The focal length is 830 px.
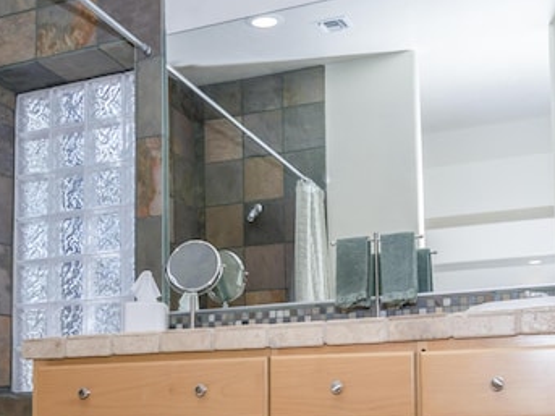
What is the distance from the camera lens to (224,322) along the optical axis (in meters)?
2.73

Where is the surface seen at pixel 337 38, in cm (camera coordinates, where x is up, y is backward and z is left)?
(54, -270, -19)

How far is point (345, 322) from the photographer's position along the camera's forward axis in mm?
1944

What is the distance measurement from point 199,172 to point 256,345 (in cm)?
100

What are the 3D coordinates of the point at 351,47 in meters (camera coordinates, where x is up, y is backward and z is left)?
(0.51, -2.68, -0.23)

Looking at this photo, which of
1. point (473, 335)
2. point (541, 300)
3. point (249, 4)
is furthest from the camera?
point (249, 4)

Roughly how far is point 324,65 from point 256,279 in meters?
0.72

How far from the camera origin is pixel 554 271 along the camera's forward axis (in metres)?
2.35

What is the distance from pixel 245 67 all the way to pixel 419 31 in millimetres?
598

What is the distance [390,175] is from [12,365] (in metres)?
1.72

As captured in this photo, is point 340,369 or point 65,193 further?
point 65,193

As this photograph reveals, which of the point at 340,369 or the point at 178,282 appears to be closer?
the point at 340,369

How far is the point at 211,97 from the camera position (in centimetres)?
290

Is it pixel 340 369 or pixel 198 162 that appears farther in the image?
pixel 198 162

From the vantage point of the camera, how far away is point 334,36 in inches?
107

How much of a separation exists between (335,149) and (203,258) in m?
0.54

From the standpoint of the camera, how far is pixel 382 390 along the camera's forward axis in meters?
1.87

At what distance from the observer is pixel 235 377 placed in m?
2.01

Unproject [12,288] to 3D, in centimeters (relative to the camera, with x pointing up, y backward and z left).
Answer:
(-33, -332, 108)

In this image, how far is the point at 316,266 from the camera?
8.61 ft

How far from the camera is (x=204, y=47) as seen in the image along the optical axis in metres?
2.91

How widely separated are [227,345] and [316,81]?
1.03 metres

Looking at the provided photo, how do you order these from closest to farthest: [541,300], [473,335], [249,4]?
[473,335]
[541,300]
[249,4]
